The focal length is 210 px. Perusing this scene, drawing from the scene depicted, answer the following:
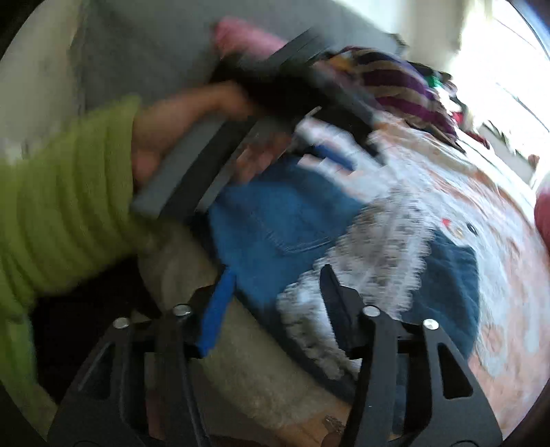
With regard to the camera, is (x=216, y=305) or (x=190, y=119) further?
(x=190, y=119)

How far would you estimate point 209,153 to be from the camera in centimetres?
12.8

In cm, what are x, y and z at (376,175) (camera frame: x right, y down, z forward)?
(17.8, -7.7, 33.3)

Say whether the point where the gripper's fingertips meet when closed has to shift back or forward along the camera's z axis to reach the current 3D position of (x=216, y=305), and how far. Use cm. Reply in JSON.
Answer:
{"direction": "back", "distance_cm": 4.3}

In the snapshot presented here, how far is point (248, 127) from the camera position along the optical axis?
0.451ft

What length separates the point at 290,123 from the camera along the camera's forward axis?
15.2 cm

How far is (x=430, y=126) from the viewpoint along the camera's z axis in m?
0.61

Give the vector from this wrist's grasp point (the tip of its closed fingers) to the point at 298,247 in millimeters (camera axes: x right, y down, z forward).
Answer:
(20, -12, 56)

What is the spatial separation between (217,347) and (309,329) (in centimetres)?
7.6

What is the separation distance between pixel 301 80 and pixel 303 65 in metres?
0.01

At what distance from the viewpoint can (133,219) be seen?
122 mm

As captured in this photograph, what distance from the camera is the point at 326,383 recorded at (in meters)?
0.11

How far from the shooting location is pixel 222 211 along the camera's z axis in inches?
7.10

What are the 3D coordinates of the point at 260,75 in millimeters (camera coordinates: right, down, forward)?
(-9, -90, 109)

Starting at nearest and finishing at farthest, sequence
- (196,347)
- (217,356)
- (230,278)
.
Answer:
(196,347) → (230,278) → (217,356)

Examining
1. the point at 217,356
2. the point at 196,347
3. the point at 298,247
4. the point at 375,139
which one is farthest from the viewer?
the point at 375,139

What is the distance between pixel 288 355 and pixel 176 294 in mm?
109

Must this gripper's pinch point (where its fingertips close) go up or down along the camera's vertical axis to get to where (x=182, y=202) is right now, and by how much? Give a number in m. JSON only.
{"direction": "up", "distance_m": 0.047}

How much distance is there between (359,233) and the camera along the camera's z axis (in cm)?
18.2

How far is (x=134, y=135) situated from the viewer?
0.365 ft

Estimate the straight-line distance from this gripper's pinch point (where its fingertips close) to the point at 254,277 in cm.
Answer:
3.2

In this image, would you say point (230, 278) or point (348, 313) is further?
point (230, 278)

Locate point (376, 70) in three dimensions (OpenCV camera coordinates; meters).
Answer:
(0.349, -0.511, 0.530)

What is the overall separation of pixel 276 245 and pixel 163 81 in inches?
21.06

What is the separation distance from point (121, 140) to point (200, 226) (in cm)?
11.1

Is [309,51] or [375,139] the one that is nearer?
[309,51]

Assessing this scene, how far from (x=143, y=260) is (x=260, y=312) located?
146 millimetres
